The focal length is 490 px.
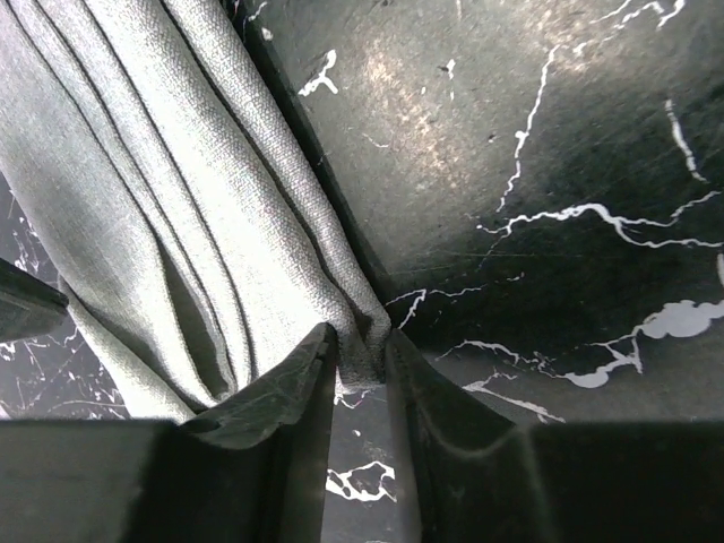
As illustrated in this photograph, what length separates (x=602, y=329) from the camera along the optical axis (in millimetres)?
113

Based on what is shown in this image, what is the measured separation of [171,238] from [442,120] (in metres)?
0.11

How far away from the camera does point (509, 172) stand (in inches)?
4.30

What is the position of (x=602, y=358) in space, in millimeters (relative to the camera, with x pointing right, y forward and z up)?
(58, 116, -21)

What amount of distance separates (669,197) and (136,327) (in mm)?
192

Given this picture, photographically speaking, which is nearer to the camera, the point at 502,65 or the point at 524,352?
the point at 502,65

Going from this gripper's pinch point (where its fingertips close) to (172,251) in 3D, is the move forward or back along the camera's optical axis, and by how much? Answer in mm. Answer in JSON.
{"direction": "forward", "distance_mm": 29}

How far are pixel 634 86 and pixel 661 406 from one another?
7.3cm

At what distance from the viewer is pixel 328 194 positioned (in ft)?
0.46

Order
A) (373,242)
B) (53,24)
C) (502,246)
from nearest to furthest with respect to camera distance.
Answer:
(502,246) → (373,242) → (53,24)

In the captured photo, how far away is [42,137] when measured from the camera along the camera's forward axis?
0.19m

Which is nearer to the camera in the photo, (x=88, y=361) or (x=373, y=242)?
(x=373, y=242)

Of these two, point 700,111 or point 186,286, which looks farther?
point 186,286

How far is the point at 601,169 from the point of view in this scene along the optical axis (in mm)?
99

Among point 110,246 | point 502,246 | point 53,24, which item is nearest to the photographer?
point 502,246

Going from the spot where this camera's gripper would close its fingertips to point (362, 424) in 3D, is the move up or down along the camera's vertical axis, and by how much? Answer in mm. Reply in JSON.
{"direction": "down", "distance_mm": 37}

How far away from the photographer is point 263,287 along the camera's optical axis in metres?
0.16

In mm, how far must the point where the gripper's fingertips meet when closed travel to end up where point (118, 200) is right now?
106

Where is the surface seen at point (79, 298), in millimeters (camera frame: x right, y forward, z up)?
(-124, 215, -12)

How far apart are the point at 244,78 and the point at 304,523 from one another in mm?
113

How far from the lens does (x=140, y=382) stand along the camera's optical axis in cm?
20.1

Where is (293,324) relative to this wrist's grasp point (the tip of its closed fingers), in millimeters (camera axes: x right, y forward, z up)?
(-21, 10, 2)

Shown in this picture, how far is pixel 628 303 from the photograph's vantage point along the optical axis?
0.11 m

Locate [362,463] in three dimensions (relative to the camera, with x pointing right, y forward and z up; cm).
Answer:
(0.0, 19.0, -7.5)

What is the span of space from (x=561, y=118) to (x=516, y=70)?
0.044 ft

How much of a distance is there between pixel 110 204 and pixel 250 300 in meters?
0.07

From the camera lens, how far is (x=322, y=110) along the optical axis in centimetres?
13.0
